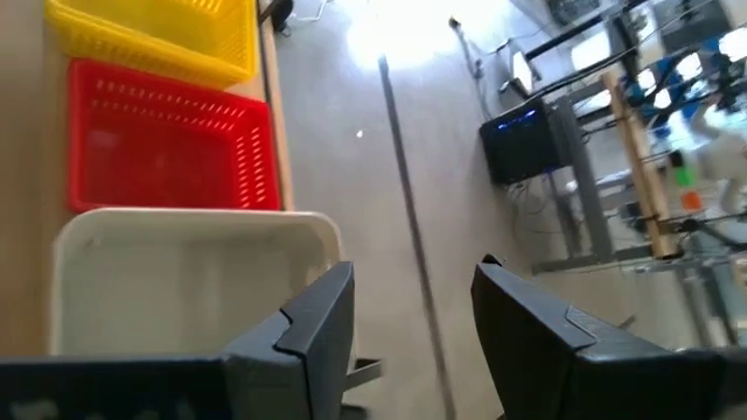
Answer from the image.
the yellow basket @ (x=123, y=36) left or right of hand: Left.
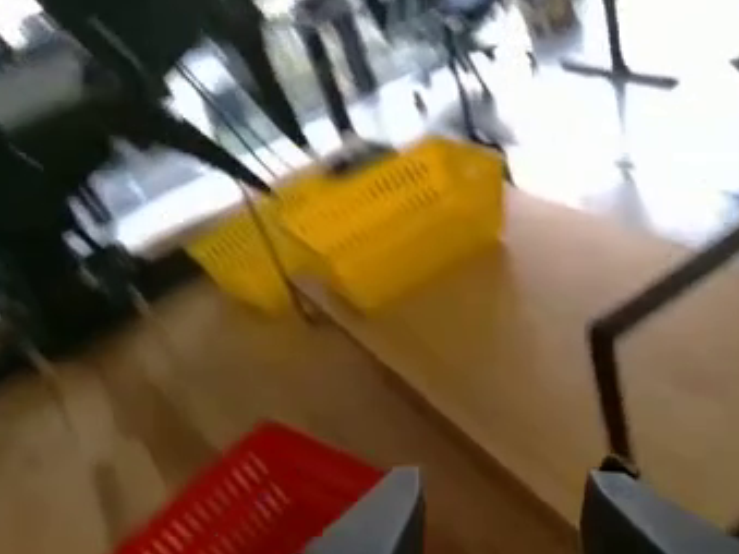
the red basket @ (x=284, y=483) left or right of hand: Left.
